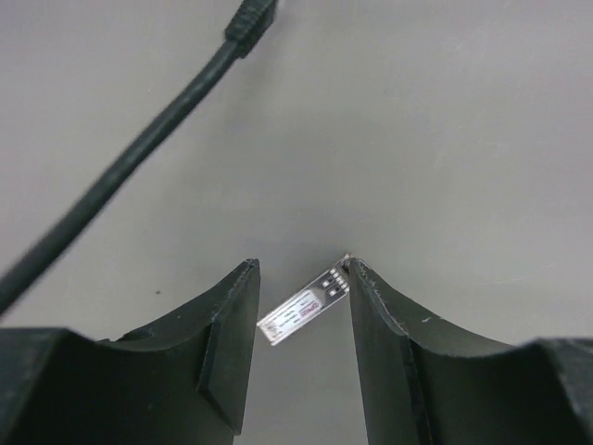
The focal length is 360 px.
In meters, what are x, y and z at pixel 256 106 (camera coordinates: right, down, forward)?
(-0.020, -0.053, 0.164)

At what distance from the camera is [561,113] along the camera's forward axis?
0.135 metres

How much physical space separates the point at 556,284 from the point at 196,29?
0.189 metres

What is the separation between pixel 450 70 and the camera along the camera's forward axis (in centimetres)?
14.2

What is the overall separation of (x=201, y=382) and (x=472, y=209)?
0.402 ft

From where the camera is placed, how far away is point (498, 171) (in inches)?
5.61

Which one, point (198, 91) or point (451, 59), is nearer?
point (198, 91)

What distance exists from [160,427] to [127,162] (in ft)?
0.234

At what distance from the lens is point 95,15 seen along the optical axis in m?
0.178

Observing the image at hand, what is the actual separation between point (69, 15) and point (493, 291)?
240 mm

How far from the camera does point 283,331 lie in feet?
0.571

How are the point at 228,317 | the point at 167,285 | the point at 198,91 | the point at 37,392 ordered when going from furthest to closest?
the point at 167,285 > the point at 198,91 > the point at 228,317 > the point at 37,392

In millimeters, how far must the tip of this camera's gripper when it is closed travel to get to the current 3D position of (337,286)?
24

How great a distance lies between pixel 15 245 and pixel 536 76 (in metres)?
0.277

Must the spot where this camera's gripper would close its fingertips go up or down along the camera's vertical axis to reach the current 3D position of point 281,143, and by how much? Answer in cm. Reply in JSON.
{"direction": "up", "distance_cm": 5.5}

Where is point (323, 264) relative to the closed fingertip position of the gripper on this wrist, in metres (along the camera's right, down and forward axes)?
(0.009, 0.000, 0.016)

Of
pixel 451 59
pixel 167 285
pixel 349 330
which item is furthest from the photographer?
pixel 167 285

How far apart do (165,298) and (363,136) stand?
129 mm

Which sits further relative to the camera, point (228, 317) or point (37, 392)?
point (228, 317)

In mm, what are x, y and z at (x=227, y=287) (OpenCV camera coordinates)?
(-22, 20, 110)

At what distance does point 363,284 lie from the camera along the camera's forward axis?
4.57 inches

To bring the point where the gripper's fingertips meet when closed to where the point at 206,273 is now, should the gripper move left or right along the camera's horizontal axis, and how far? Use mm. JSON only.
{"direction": "left", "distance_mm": 49}

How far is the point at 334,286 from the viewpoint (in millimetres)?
165

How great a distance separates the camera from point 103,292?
199 millimetres

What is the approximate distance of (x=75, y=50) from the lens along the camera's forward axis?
18.3cm

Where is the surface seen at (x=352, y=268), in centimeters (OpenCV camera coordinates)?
(2.1, 1.9, 15.1)

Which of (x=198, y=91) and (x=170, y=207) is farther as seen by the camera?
(x=170, y=207)
